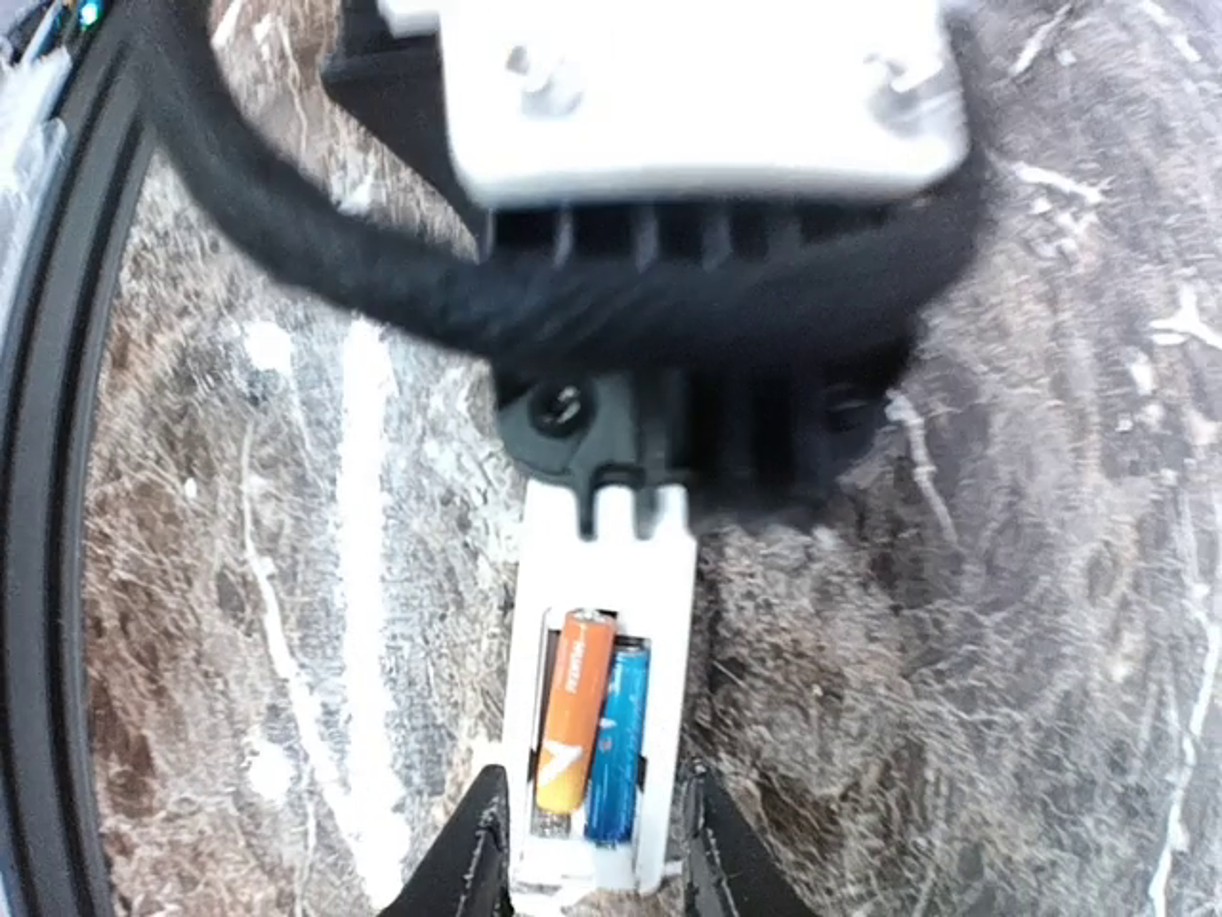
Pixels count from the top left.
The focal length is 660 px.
Input: Am I right that the orange battery at 571,711 is wider than 0.025 m?
Output: nope
Input: How far are the orange battery at 571,711 and the blue battery at 615,747 from each other in m? Answer in a sentence.
Output: The orange battery at 571,711 and the blue battery at 615,747 sit about 0.013 m from each other.
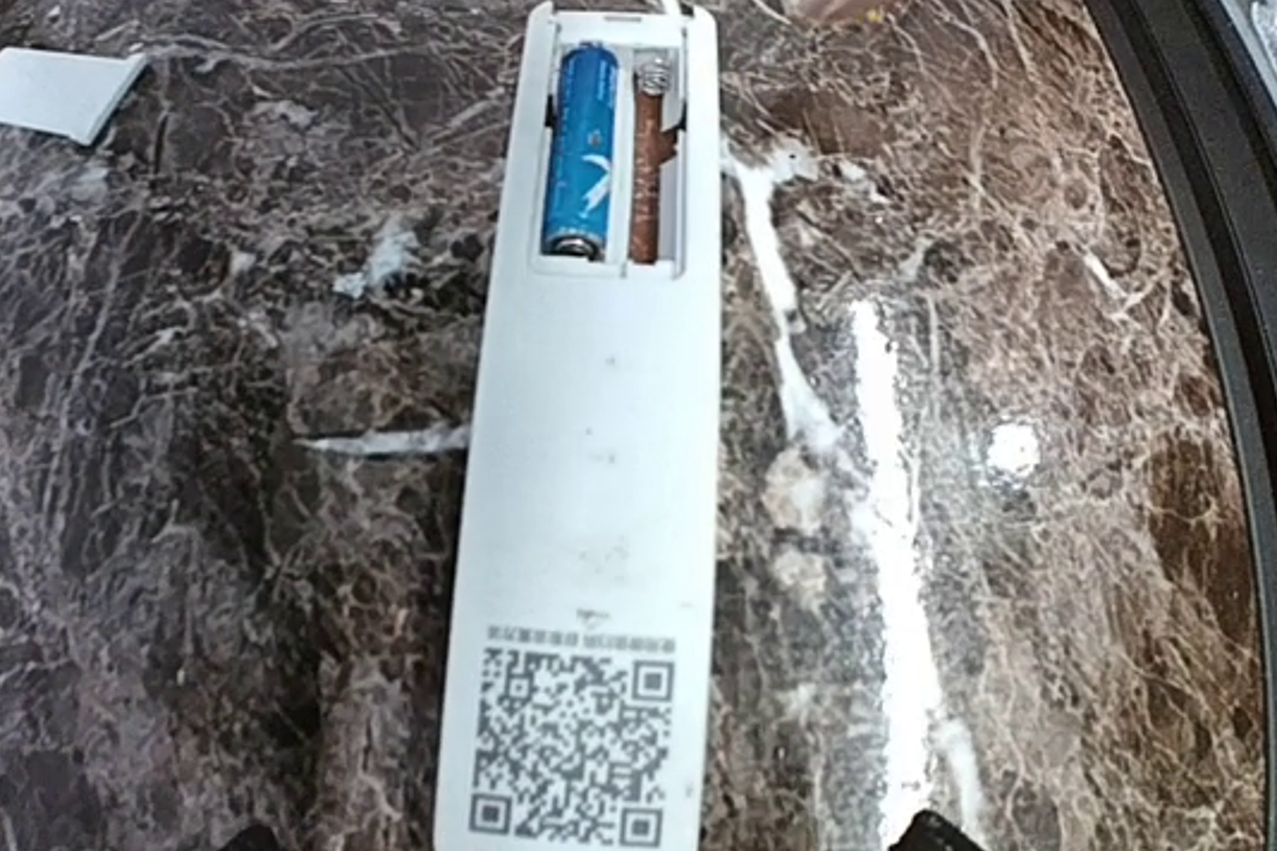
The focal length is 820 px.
Input: Am I right that the blue battery is wider than 0.03 m?
Output: nope
Input: How far are the small pale battery cover at 53,92 and the remote control at 591,484 from each other in m? Answer in a sentence.
Output: The small pale battery cover and the remote control sit about 0.175 m from each other.
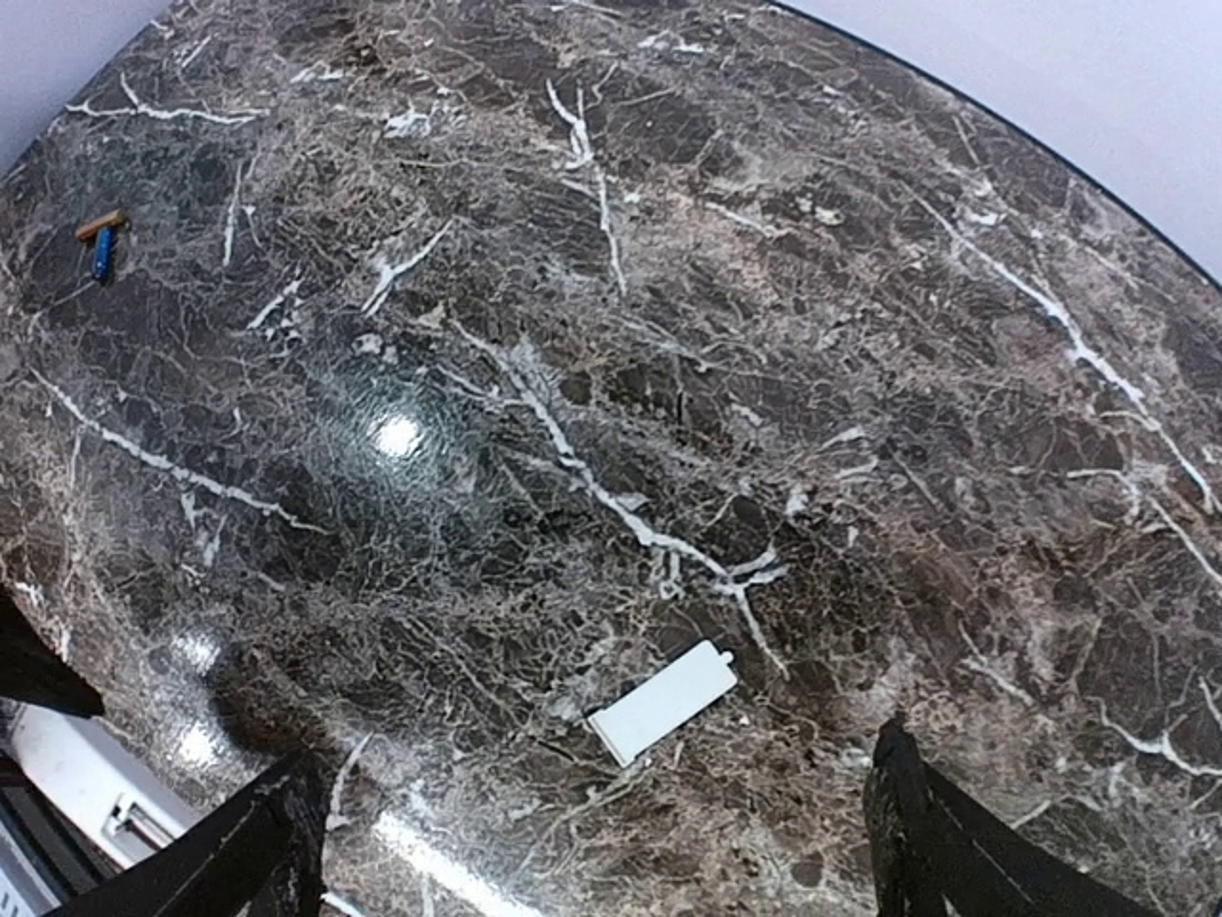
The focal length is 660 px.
Input: How far are the battery cover at 663,702 and the batteries at 100,237 from each other in m? Answer in a sentence.
Output: The battery cover and the batteries sit about 0.464 m from each other.
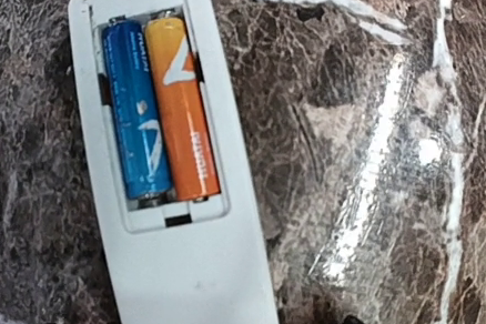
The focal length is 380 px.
Input: How far are the blue battery at 133,113 and the orange battery at 182,113 from each other in m? Answer in a sentence.
Output: The blue battery at 133,113 and the orange battery at 182,113 sit about 0.011 m from each other.
